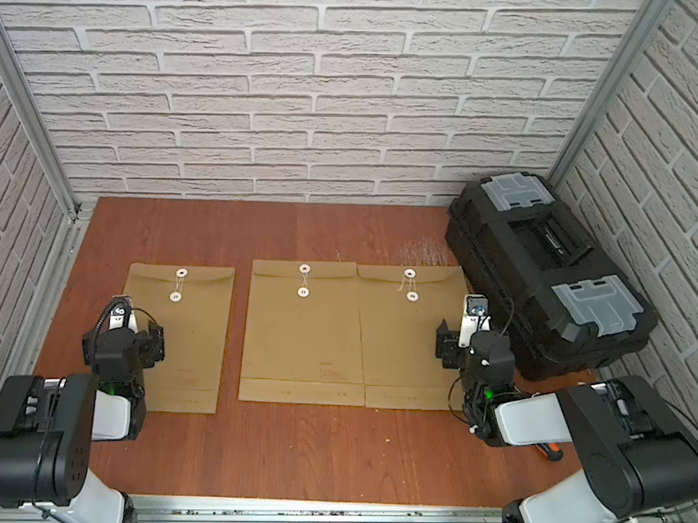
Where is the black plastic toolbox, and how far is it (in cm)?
(518, 249), 93.9 cm
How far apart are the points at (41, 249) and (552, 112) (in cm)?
118.7
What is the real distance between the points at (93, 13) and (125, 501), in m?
0.829
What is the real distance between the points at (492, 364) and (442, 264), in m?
0.446
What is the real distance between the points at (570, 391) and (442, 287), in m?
0.572
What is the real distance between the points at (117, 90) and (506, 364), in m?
0.902
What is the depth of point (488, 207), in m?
1.006
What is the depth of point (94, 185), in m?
1.230
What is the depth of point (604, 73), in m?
0.981
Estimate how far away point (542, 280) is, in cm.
88.7
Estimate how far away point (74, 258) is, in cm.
114.1
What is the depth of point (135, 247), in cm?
114.8
